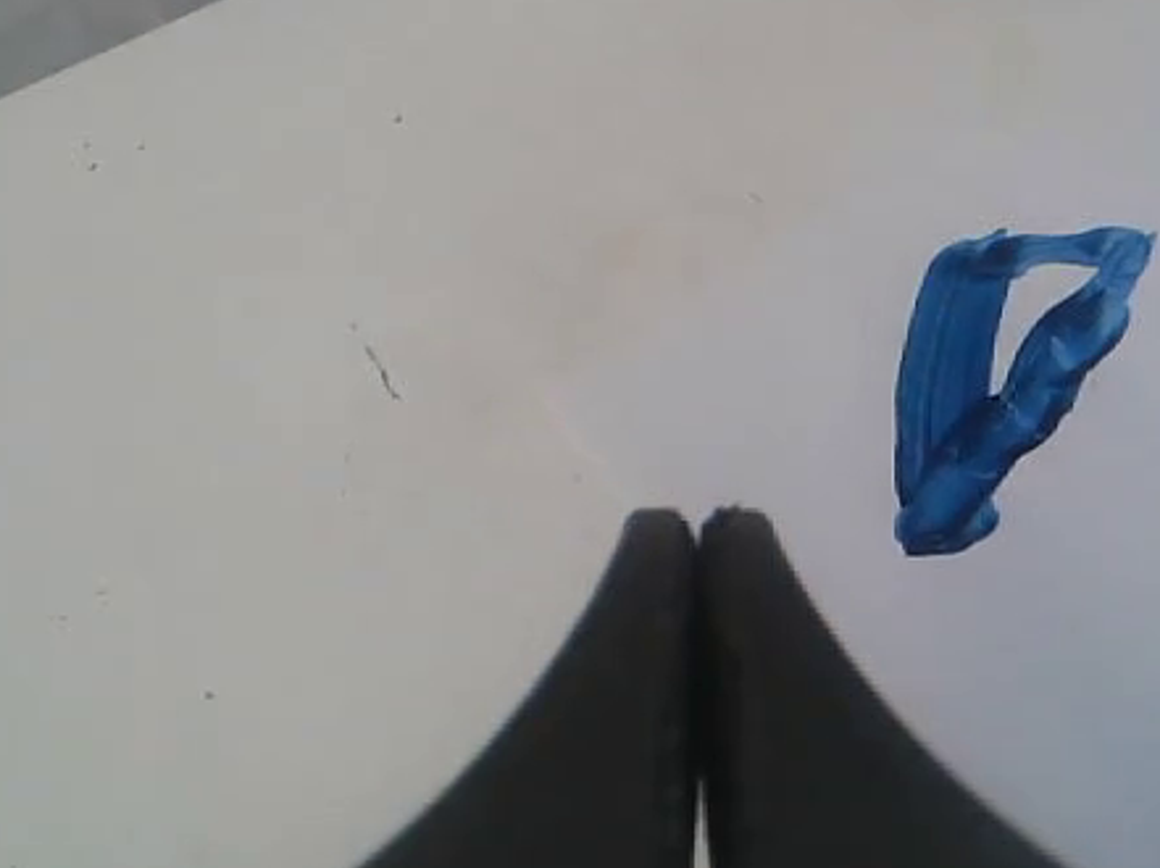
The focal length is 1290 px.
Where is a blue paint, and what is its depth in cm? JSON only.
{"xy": [964, 435], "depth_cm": 39.0}
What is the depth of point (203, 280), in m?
0.50
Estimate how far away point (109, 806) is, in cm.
36.1
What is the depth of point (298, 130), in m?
0.56
